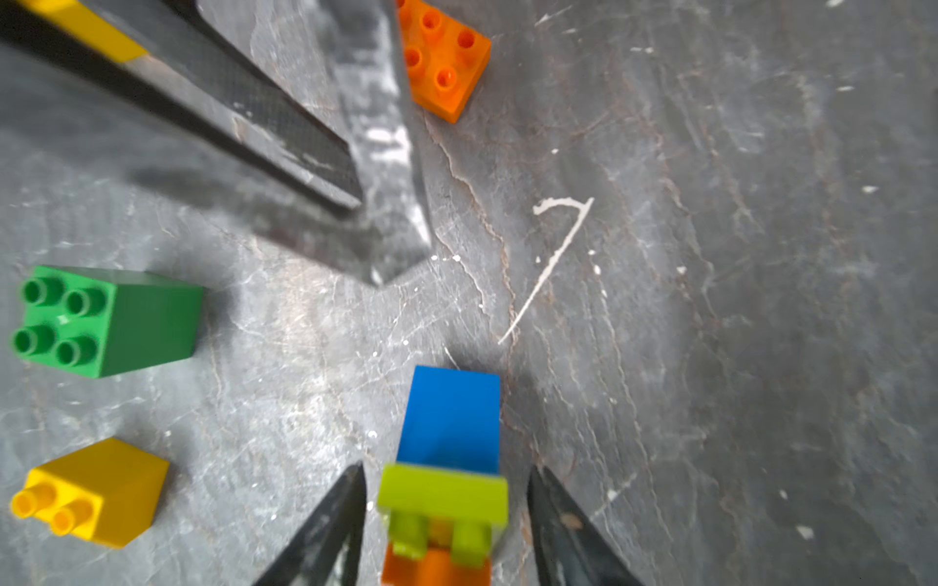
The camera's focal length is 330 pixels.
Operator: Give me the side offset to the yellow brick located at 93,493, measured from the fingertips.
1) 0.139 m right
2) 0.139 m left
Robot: 2
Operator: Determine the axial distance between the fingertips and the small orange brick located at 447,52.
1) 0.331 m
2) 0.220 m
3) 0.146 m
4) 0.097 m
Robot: 4
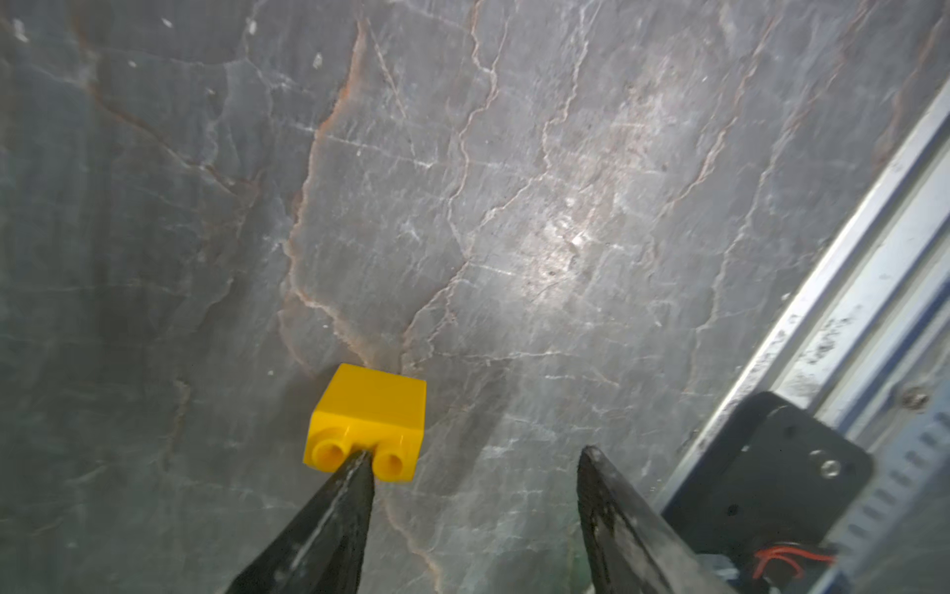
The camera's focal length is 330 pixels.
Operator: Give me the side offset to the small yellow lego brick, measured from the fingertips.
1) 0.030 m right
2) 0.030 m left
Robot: 2
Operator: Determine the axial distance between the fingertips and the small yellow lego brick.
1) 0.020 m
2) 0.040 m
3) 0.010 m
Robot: 3
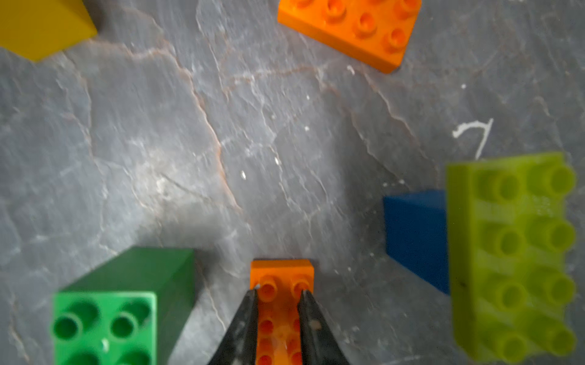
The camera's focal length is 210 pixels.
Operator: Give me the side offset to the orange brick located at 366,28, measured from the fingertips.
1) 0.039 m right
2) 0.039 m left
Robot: 1
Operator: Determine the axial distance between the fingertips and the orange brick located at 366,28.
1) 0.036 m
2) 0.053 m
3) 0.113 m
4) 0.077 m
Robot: 2
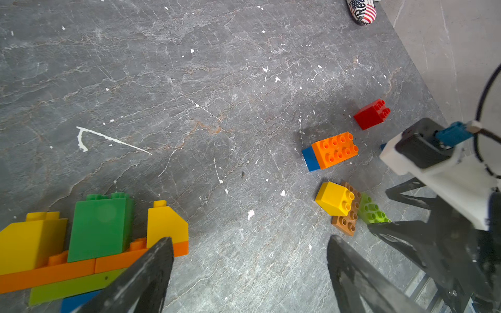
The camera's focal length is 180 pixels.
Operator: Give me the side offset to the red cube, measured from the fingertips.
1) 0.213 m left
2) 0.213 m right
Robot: 2
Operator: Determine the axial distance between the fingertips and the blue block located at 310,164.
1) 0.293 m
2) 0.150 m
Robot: 2
